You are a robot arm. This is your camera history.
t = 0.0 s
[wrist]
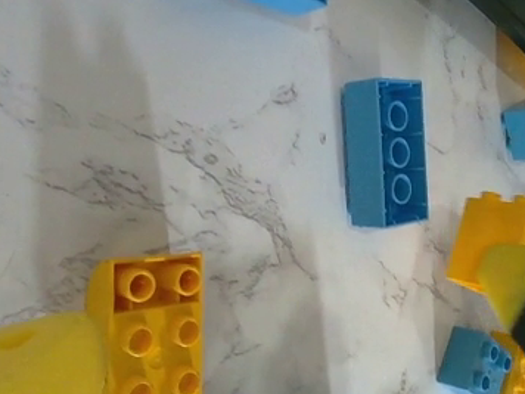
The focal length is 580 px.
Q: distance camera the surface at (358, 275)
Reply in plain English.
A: 26.6 centimetres, roughly.
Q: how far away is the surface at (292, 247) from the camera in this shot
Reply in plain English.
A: It's about 24.1 centimetres away.
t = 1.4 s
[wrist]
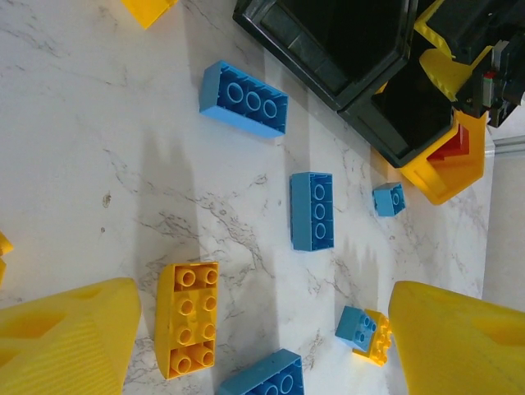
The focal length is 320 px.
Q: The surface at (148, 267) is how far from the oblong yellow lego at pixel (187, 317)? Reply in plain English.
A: About 3.7 centimetres, straight-line.
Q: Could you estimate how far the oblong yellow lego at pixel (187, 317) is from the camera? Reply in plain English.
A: Maybe 18.5 centimetres.
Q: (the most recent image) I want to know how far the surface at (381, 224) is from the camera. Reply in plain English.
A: Depth: 38.0 centimetres.
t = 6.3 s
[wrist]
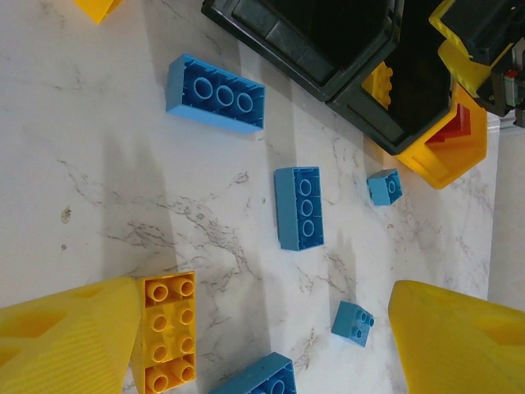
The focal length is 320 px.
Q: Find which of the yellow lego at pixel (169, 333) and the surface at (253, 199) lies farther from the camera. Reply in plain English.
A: the surface at (253, 199)
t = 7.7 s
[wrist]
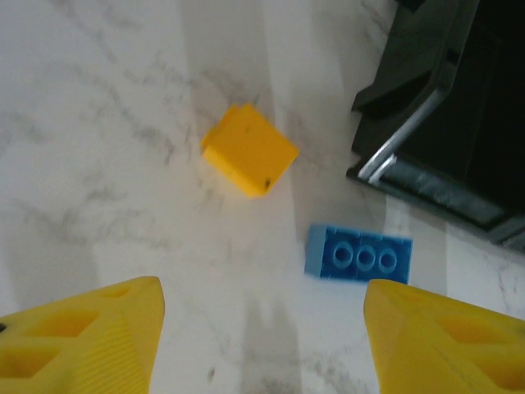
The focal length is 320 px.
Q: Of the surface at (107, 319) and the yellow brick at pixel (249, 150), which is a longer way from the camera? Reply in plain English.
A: The yellow brick at pixel (249, 150) sits farther back.
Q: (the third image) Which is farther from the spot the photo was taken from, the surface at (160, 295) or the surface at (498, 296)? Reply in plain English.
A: Probably the surface at (498, 296).
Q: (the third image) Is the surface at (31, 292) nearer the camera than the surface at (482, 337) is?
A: No
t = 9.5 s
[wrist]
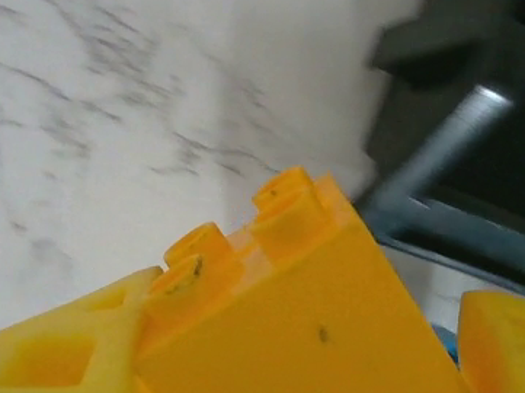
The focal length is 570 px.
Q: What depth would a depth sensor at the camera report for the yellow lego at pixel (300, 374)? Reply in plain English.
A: It's 7.4 centimetres away.
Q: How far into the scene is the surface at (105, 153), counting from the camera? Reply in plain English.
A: The surface at (105, 153) sits about 16.8 centimetres away.
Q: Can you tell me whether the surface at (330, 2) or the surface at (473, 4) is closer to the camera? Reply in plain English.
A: The surface at (473, 4) is the nearer one.
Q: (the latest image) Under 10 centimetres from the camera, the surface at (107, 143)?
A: No
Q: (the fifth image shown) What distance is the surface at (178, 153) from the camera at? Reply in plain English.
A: Close to 17.3 centimetres.
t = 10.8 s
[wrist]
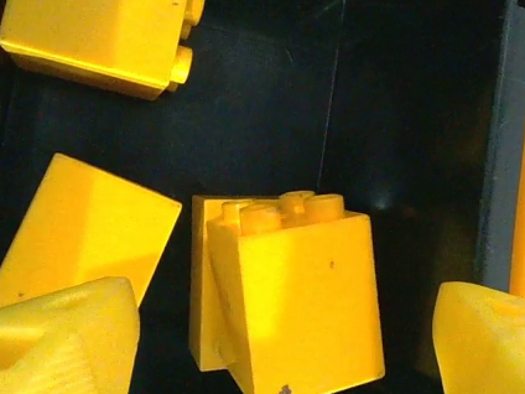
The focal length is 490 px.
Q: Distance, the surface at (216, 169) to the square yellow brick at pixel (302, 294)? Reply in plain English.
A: It comes to 6.2 centimetres.
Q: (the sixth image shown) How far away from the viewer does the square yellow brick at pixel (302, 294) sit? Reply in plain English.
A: The square yellow brick at pixel (302, 294) sits about 10.8 centimetres away.
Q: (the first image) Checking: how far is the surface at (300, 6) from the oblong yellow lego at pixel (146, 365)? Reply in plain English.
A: It's about 13.9 centimetres.
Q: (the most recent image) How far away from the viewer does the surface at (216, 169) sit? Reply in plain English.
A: It's 15.6 centimetres away.
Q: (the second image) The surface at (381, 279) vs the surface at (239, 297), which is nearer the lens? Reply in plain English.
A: The surface at (239, 297) is the nearer one.
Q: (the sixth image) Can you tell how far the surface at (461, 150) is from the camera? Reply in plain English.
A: 10.5 centimetres.
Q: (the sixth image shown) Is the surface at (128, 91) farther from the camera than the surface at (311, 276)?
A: Yes
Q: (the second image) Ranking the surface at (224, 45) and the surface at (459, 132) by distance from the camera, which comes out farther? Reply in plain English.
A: The surface at (459, 132), I'd say.
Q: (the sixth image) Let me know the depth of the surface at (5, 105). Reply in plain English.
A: Looks like 13.1 centimetres.
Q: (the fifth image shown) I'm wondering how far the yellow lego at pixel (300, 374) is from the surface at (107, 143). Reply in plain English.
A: That's roughly 11.3 centimetres.
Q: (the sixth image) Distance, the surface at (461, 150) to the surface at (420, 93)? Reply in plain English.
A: Around 2.3 centimetres, point to point.
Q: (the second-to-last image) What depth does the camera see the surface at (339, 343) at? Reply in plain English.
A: Around 7.4 centimetres.
